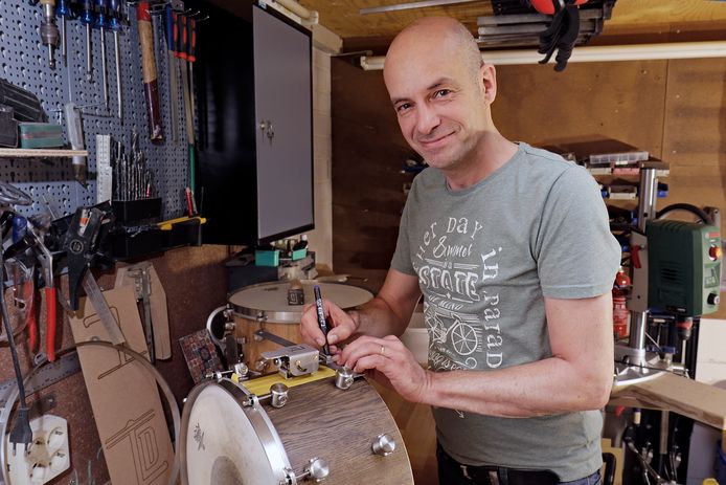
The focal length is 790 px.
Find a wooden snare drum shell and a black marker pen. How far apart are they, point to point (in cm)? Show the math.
Wooden snare drum shell: at (280, 312), depth ~ 191.4 cm
Black marker pen: at (321, 317), depth ~ 145.1 cm
Offset across the image ~ 12.7 cm
Depth offset = 191.4 - 145.1 = 46.3 cm
Distance = sqrt(offset across the image**2 + depth offset**2) = sqrt(12.7**2 + 46.3**2) = 48.0 cm
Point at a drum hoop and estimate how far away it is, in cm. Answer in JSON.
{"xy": [277, 313], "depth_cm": 191.3}
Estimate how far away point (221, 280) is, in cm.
219.4
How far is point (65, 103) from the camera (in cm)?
155.5
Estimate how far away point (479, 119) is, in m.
1.384
